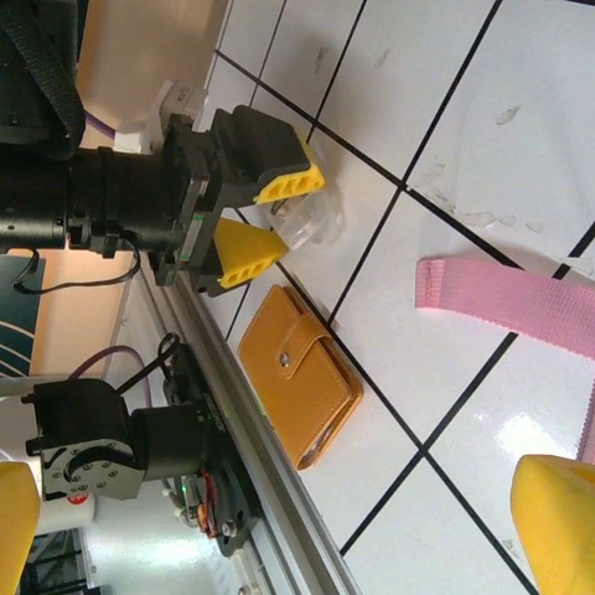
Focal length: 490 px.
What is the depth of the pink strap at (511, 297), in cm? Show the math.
Real size ≈ 2.5 cm
Edge pixels: (504, 328), (519, 270)
Apparent size = sqrt((519 - 504)^2 + (328 - 270)^2) = 60 px
Depth = focal length * real size / apparent size = 490 * 2.5 / 60 = 20.4 cm
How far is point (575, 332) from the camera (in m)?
0.184
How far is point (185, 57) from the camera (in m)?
0.542
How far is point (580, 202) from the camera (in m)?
0.190
